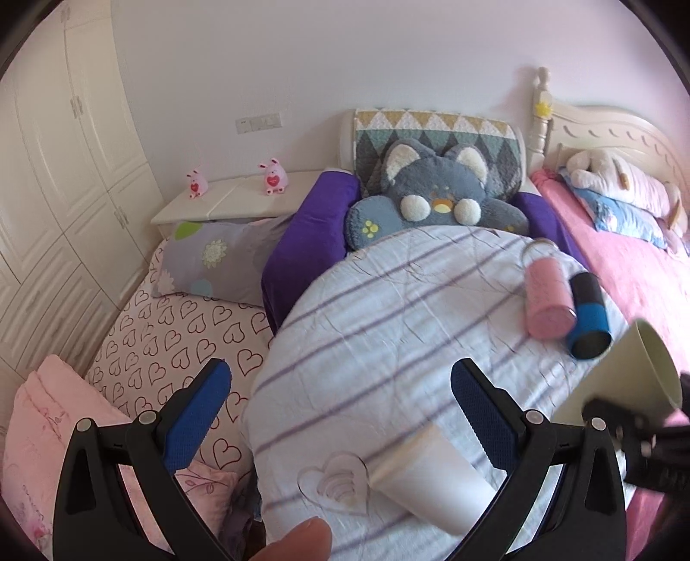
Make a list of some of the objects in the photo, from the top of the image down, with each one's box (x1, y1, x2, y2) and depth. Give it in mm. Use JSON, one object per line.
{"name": "gray cat plush", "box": [345, 139, 529, 250], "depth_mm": 806}
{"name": "pink rabbit figurine", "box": [259, 158, 289, 195], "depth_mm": 1100}
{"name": "pink rabbit figurine", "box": [187, 170, 209, 199], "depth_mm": 1264}
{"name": "gray floral pillow", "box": [152, 215, 292, 306], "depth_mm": 926}
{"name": "pink bottle", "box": [521, 238, 576, 340], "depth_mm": 229}
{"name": "white cup", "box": [369, 424, 496, 536], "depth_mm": 141}

